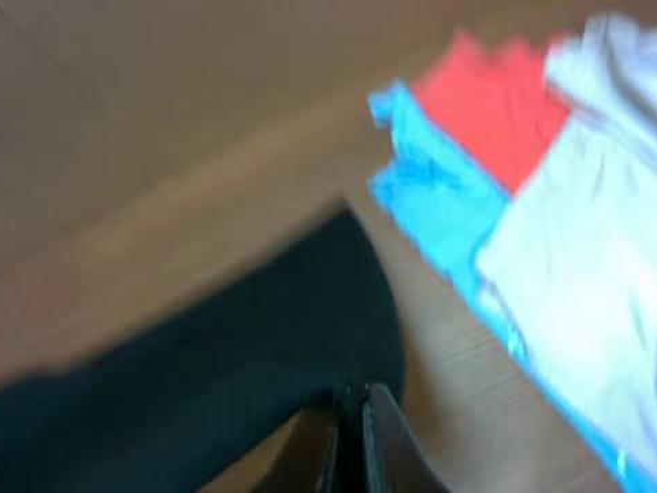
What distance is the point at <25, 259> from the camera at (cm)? Roughly 66.9 centimetres from the viewpoint.
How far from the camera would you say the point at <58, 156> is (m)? Depth: 0.566 metres.
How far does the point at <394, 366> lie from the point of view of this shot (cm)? Around 43.7 centimetres.
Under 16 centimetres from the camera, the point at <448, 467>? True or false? False.
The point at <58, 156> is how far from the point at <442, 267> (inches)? That's roughly 19.2 inches.
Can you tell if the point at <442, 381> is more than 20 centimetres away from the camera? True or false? True.
